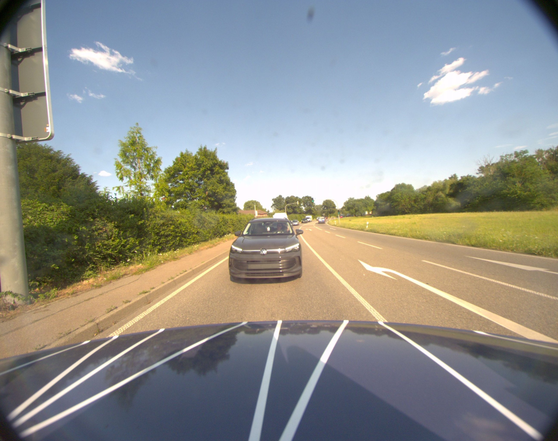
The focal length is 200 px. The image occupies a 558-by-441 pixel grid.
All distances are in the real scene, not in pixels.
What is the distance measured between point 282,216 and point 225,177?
8000 millimetres

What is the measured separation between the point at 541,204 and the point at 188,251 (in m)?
66.7

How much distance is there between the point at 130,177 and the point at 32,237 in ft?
36.9

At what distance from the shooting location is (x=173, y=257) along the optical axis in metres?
7.99

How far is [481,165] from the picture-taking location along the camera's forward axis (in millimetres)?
68148

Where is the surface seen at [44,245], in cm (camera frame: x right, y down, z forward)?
(-531, 52, 443)

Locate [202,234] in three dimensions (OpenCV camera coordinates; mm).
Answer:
(-4919, 724, 12420)

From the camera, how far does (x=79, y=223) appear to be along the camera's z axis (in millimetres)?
5266

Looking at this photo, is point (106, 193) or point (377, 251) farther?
point (106, 193)

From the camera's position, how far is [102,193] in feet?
41.7

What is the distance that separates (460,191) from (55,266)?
93.7 m

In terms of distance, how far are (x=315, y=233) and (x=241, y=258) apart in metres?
18.2

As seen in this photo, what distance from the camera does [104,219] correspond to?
19.6 feet

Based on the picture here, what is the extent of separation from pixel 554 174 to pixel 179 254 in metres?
87.3

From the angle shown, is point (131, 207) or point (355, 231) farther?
point (355, 231)

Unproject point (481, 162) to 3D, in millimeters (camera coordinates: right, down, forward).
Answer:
(70243, -20786, 68244)

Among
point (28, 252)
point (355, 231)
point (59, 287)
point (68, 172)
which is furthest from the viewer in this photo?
point (355, 231)

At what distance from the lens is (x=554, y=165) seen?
167ft

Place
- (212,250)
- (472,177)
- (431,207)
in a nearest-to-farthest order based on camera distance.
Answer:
(212,250)
(472,177)
(431,207)

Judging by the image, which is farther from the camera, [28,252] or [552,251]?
[552,251]

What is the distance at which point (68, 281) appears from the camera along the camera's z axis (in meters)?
4.86

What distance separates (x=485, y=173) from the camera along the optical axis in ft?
183

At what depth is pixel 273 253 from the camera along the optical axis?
14.3 feet
